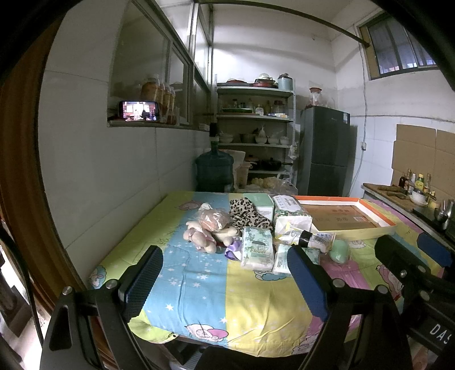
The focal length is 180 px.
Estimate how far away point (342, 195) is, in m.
2.19
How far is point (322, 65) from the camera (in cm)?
184.7
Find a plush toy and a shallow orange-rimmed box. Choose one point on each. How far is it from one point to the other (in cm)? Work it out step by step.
Plush toy: pixel (204, 242), depth ≈ 29.1 cm
Shallow orange-rimmed box: pixel (348, 222), depth ≈ 41.1 cm
Gap across the image ≈ 39.0 cm
Depth gap = 41.1 - 29.1 = 12.0 cm
Distance = √(gap across the image² + depth gap²) = √(39.0² + 12.0²) = 40.8 cm
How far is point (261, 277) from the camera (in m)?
0.26
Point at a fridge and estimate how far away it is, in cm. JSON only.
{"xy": [324, 135], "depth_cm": 176.3}
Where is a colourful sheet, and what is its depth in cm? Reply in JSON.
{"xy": [202, 297], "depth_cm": 22.3}
